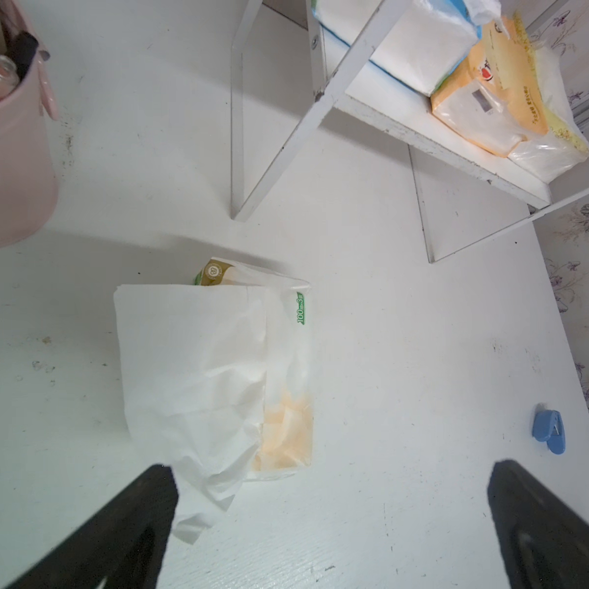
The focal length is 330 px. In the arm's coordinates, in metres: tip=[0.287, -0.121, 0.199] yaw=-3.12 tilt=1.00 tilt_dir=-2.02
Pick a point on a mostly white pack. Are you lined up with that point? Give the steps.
Mostly white pack: at (288, 359)
Going straight down, the gripper lands at: (206, 453)
Gap right in the image: about 0.053 m
Gap up in the image: about 0.059 m
Image right, in the arm's axes = (cos(yaw), sin(yaw)) = (cos(-3.12), sin(-3.12)) = (-1.000, -0.022)
Image up, in the arm's axes = (-sin(yaw), cos(yaw)) = (0.022, -1.000)
Move = gap right * image right + gap up * image up = 0.053 * (-1.000, -0.022) + 0.059 * (0.022, -1.000) = (-0.052, -0.060) m
Target = tip + move = (0.287, -0.121) + (-0.052, -0.060) = (0.235, -0.181) m
Distance to move = sqrt((-0.052)^2 + (-0.060)^2) = 0.079 m
Lined up (within 0.02 m)? 0.079 >= 0.02, so no
